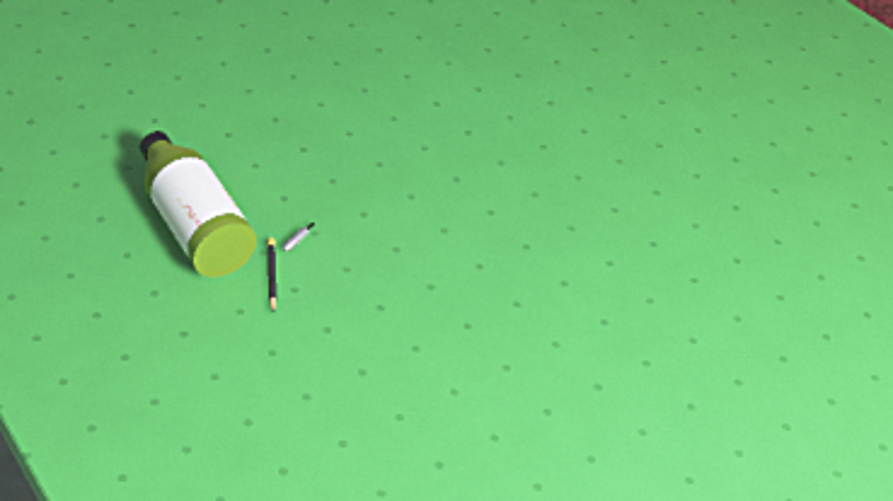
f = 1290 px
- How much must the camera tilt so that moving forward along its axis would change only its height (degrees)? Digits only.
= 47
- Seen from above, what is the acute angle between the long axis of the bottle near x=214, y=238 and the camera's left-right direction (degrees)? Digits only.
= 58
